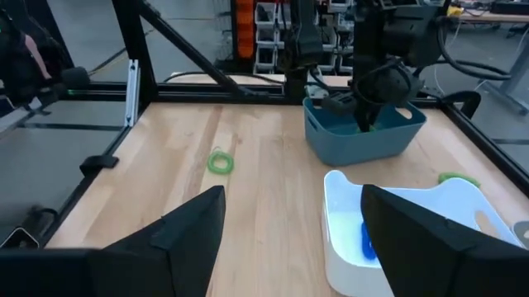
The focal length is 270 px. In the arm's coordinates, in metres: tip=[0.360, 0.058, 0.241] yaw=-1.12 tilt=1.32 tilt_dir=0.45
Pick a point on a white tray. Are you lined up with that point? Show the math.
White tray: at (455, 199)
Where the gripper would land, going straight down: below the image
Gap right in the image ≈ 0.243 m
Gap up in the image ≈ 0.177 m
Image right, in the arm's axes = (cos(yaw), sin(yaw)) = (cos(-1.12), sin(-1.12)) = (0.436, -0.900)
Image up, in the arm's axes = (-sin(yaw), cos(yaw)) = (0.900, 0.436)
Move = gap right × image right + gap up × image up = 0.243 × (0.436, -0.900) + 0.177 × (0.900, 0.436) = (0.265, -0.142) m
Goal = tip + move = (0.360, 0.058) + (0.265, -0.142) = (0.625, -0.084) m
Distance to move = √(0.265² + (-0.142)²) = 0.301 m
Lined up (within 0.02 m)? 0.301 ≥ 0.02, so no
